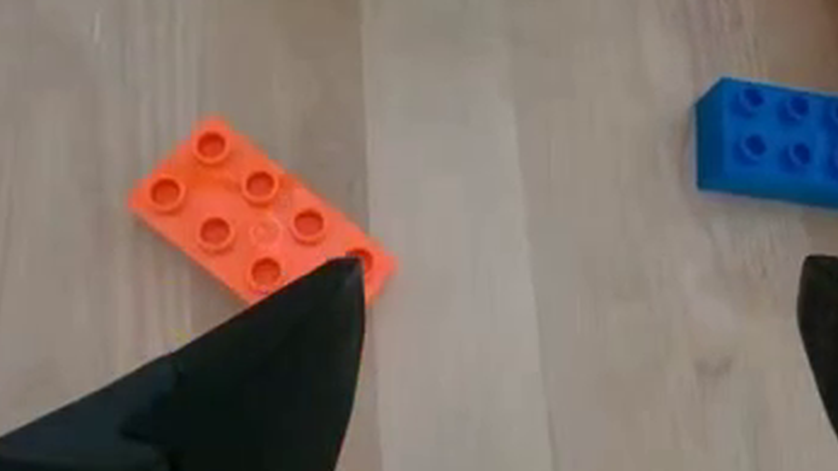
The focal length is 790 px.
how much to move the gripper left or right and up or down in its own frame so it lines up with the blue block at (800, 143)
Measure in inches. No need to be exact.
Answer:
Right 3in, down 1in.
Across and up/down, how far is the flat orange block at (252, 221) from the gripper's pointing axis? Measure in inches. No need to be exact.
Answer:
Left 3in, down 1in.
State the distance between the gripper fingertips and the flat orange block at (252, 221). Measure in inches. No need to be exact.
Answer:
4in.
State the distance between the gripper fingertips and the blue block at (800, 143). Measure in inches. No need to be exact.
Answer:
6in.
